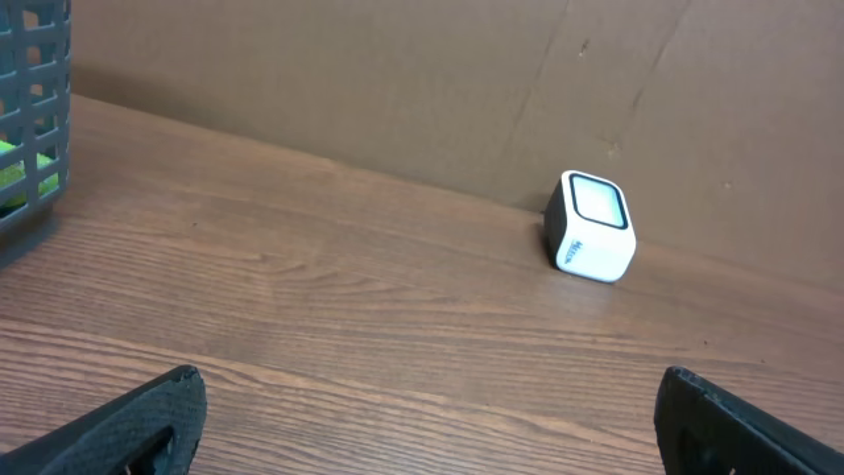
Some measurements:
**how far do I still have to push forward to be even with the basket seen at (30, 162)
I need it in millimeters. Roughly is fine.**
Something like 204 mm.

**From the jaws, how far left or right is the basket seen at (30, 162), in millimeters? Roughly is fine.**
That's 260 mm left.

